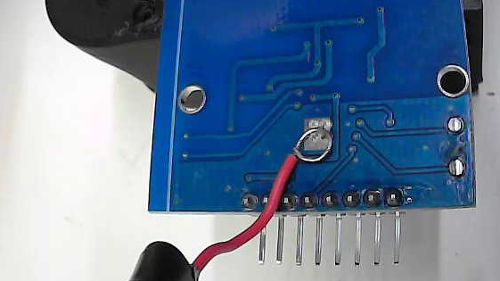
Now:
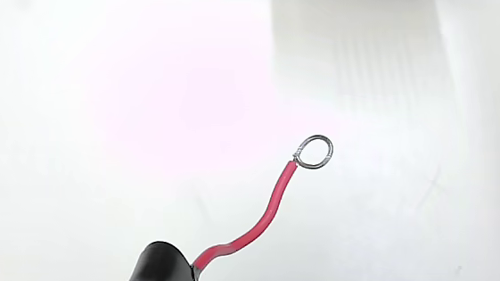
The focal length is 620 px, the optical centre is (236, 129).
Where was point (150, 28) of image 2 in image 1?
[75, 225]
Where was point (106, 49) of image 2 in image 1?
[38, 248]
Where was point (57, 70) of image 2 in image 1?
[1, 267]
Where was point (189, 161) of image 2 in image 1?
out of view
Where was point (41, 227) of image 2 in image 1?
out of view
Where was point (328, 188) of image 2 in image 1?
out of view
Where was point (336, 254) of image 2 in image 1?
out of view
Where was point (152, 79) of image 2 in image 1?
out of view
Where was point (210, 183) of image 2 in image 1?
out of view
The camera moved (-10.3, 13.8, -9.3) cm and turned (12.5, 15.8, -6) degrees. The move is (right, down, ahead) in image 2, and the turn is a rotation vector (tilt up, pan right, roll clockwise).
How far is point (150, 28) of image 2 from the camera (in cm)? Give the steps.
Same point in image 1: (75, 225)
Lens distortion: too large to triangulate
Depth by eye ≈ 31.6 cm
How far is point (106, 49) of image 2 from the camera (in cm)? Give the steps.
Same point in image 1: (38, 248)
Lens distortion: too large to triangulate
Depth by eye ≈ 31.3 cm
